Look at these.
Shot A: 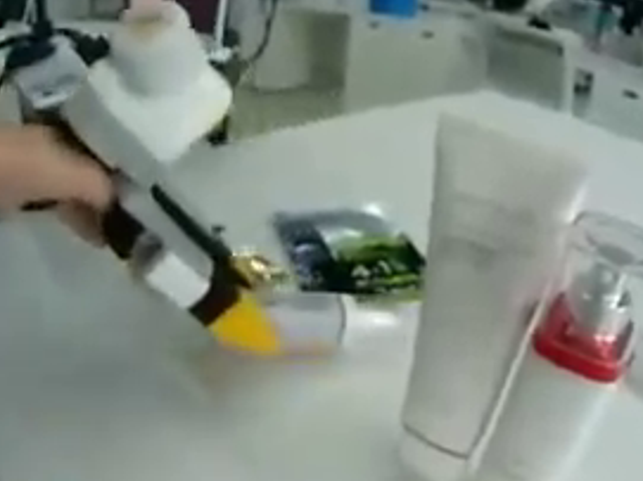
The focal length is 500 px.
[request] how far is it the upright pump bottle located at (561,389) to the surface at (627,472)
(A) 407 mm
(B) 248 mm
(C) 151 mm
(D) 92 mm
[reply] C
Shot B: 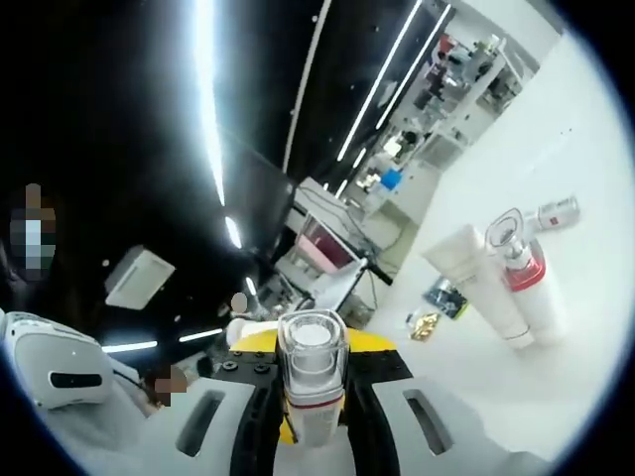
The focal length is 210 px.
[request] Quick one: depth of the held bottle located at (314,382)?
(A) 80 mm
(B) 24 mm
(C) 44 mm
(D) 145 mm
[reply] A
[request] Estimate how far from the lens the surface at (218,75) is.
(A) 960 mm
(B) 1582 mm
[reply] B
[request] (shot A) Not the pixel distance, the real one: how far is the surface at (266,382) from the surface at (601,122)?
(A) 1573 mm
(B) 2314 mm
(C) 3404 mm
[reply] B
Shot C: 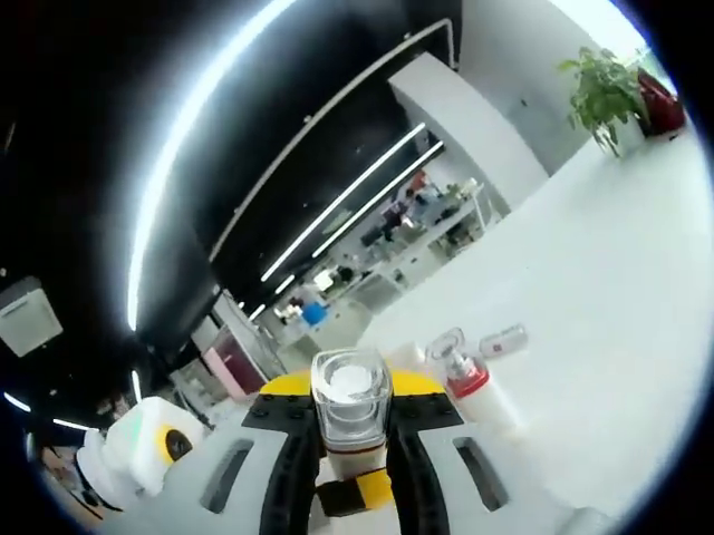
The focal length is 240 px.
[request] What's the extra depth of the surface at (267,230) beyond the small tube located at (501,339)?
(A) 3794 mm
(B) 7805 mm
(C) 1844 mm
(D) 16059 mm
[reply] A
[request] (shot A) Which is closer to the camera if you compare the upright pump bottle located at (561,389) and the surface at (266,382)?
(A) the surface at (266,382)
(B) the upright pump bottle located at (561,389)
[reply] B
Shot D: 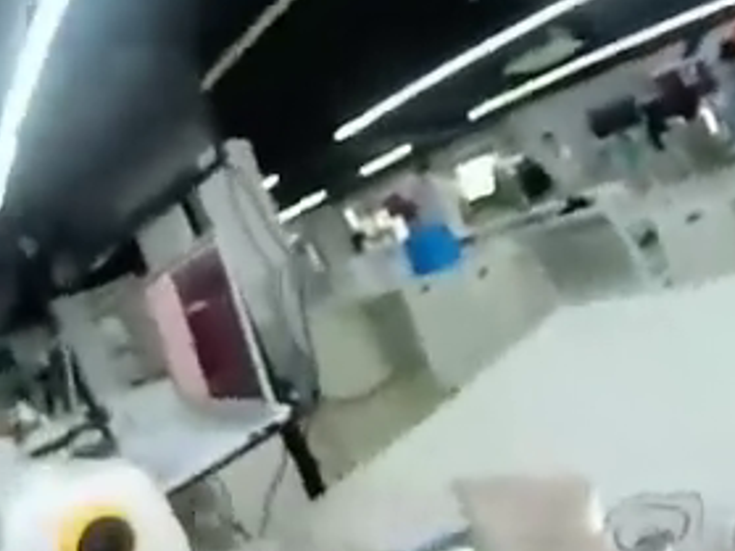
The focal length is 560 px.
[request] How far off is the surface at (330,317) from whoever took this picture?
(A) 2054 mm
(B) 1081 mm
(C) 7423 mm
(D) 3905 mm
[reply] D
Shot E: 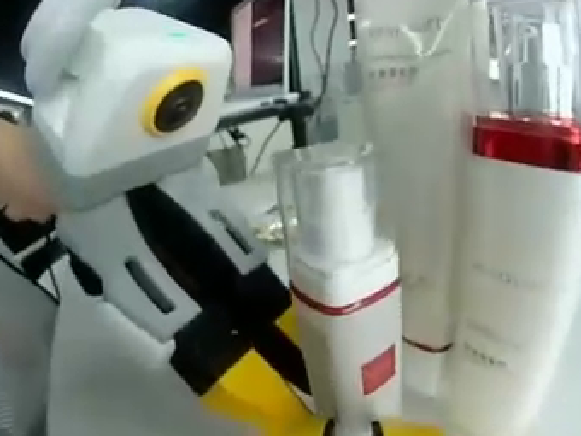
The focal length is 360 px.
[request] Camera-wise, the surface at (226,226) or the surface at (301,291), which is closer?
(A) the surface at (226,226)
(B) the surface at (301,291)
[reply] B
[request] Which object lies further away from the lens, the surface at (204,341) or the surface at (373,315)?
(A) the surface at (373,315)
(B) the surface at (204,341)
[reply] B
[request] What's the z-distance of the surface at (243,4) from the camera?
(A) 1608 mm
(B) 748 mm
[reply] B
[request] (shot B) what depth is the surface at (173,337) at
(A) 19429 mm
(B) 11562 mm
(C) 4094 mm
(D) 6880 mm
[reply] C
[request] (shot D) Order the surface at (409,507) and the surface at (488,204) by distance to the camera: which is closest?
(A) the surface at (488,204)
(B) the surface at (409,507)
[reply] B
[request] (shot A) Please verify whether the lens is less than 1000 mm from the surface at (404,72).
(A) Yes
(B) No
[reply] B
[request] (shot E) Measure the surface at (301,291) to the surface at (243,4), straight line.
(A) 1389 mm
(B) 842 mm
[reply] B
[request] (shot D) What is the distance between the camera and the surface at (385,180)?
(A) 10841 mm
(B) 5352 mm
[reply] B
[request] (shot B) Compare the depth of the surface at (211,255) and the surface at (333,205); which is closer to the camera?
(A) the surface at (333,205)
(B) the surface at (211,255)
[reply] B
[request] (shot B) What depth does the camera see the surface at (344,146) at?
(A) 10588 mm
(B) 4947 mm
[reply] B
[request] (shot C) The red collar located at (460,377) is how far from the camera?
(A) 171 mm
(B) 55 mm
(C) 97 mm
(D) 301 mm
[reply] A
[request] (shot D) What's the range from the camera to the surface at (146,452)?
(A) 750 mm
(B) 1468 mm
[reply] A
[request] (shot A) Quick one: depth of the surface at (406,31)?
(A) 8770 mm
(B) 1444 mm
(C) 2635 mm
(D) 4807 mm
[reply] C
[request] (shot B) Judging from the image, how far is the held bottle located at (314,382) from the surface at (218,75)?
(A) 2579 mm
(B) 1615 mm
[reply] A
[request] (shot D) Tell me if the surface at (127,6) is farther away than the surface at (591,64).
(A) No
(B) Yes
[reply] A
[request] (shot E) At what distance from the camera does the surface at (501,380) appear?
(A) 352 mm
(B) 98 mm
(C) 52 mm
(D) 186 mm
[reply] B
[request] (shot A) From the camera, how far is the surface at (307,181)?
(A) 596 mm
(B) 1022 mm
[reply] A
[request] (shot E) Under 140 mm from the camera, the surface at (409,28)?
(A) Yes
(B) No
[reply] A
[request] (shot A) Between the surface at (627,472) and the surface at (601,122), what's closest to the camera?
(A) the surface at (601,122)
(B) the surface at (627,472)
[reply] B
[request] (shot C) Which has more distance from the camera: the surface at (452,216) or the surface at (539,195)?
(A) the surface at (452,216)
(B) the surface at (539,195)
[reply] A
